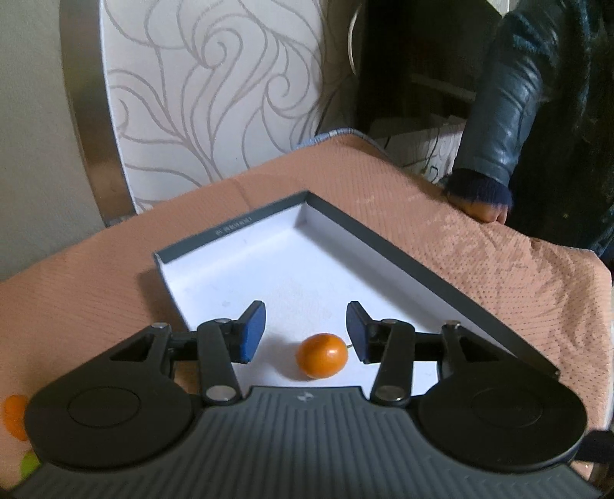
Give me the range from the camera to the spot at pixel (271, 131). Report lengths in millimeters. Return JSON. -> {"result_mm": 550}
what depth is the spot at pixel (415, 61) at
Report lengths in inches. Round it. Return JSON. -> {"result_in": 21}
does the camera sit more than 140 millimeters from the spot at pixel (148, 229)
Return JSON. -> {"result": true}
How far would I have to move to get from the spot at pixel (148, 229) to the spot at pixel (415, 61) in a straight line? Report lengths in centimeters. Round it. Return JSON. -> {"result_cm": 63}
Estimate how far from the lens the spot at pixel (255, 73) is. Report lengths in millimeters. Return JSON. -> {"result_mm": 456}
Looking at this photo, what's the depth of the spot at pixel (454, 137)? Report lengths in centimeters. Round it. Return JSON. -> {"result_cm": 111}
